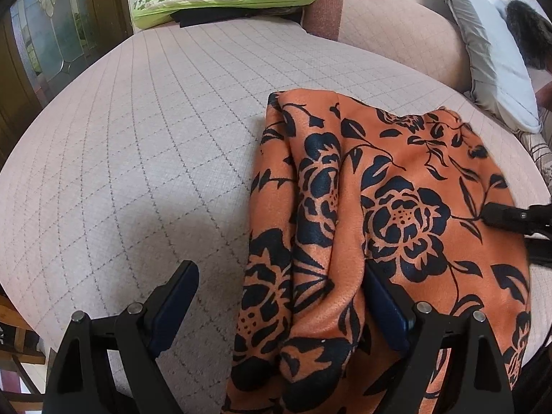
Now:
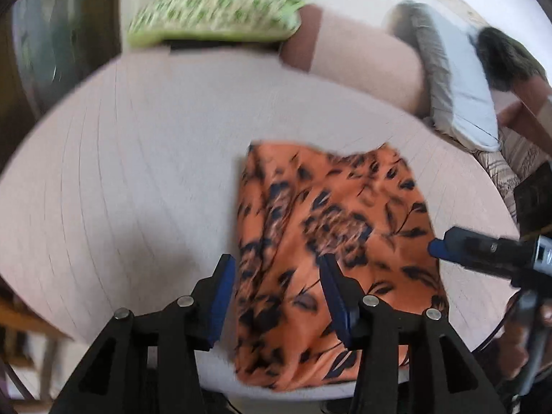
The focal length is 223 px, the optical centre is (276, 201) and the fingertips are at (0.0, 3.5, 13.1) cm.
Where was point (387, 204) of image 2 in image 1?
[461, 178]
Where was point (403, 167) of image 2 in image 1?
[469, 132]
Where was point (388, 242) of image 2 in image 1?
[472, 230]
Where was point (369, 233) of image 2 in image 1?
[447, 217]
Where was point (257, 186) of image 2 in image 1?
[281, 145]
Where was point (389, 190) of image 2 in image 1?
[458, 162]
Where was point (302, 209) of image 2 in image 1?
[354, 181]
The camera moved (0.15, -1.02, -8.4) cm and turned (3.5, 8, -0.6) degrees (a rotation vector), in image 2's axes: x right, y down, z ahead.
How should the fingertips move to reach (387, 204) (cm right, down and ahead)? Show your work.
In image 1: (461, 178)
Lens distortion: too large to triangulate
Depth ≈ 24.9 cm
Right of the camera ≈ 13.6 cm
Down from the camera ≈ 0.3 cm
Offset = (right, down, depth) − fingertips = (13.6, 0.3, 24.9) − (0.0, 3.5, 13.1) = (13.6, -3.2, 11.8) cm
Would closing now pinch that exact spot? no
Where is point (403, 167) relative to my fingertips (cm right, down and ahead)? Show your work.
In image 1: (469, 132)
Lens distortion: too large to triangulate
Depth ≈ 28.6 cm
Right of the camera ≈ 18.6 cm
Down from the camera ≈ -5.1 cm
Offset = (right, down, depth) − fingertips = (18.6, -5.1, 28.6) − (0.0, 3.5, 13.1) = (18.6, -8.6, 15.5) cm
Would closing now pinch that exact spot? no
